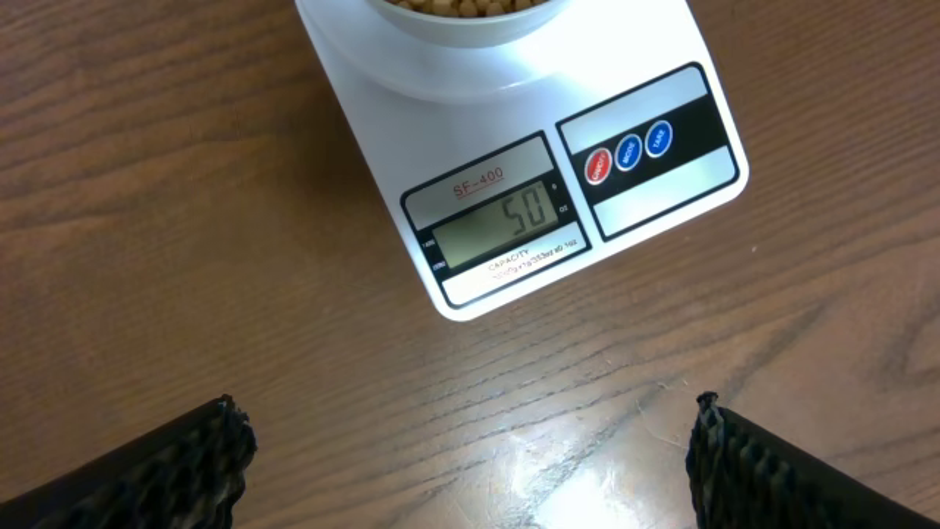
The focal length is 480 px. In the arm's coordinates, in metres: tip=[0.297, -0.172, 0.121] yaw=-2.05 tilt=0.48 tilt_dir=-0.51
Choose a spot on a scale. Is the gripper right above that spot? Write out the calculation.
Scale: at (645, 185)
Where the gripper would land: (467, 343)
Offset right in the image ≈ 0.077 m
Offset up in the image ≈ 0.071 m
Image right, in the arm's axes = (cos(yaw), sin(yaw)) = (cos(-2.05), sin(-2.05)) = (-0.461, -0.887)
Image up, in the arm's axes = (-sin(yaw), cos(yaw)) = (0.887, -0.461)
Move = offset right · image right + offset up · image up = 0.077 · (-0.461, -0.887) + 0.071 · (0.887, -0.461) = (0.027, -0.101) m
Goal = tip + move = (0.297, -0.172) + (0.027, -0.101) = (0.324, -0.273) m
Distance to move = √(0.027² + (-0.101)²) = 0.105 m
Lined up (within 0.02 m)? 0.105 ≥ 0.02, so no
